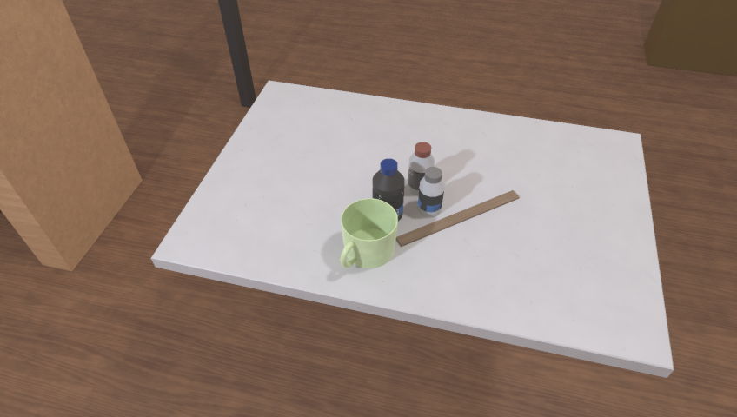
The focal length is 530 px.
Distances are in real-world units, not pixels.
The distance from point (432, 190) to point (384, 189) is 9 centimetres.
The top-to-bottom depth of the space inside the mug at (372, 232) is 7 centimetres.
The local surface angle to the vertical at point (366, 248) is 2 degrees.
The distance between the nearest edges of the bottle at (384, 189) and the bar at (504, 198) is 3 centimetres.
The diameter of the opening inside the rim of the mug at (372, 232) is 9 centimetres.
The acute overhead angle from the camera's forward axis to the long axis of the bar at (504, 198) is 64 degrees.
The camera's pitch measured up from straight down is 43 degrees.
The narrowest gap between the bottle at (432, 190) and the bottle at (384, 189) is 3 centimetres.
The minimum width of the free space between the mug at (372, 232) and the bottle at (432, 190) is 8 centimetres.
